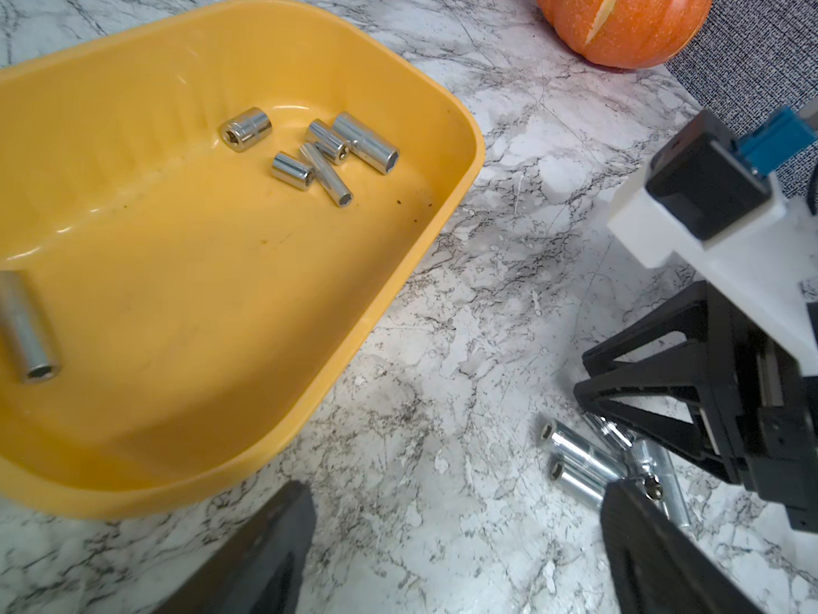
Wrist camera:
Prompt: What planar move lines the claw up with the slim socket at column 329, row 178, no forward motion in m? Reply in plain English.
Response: Aiming the tool tip at the slim socket at column 329, row 178 without moving forward requires 0.073 m left and 0.037 m up.

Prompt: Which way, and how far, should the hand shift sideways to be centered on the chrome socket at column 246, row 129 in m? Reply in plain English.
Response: To be in line with the chrome socket at column 246, row 129, the fingertips should slide 0.119 m left.

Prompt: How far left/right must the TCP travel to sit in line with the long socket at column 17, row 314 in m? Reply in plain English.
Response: The arm's lateral step to align the jaws with the long socket at column 17, row 314 is 0.164 m left.

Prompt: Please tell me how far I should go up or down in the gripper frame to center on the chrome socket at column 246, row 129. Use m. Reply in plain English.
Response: In the gripper's frame, the chrome socket at column 246, row 129 sits relative to its pointing line, up or down, at 0.062 m up.

